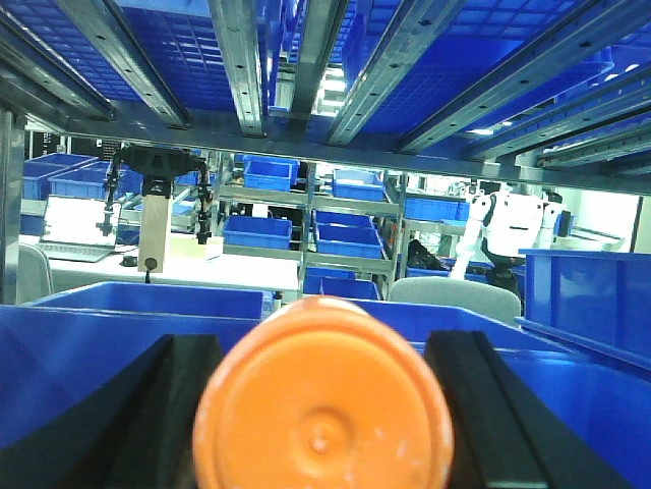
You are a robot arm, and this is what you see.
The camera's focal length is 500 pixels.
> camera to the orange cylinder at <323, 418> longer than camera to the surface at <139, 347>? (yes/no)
No
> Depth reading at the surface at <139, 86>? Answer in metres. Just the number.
0.696
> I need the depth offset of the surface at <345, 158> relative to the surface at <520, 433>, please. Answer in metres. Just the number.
0.922
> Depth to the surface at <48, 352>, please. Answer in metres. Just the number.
0.579
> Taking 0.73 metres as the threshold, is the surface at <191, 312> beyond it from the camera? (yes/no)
Yes
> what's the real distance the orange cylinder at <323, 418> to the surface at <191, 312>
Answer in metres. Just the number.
1.004
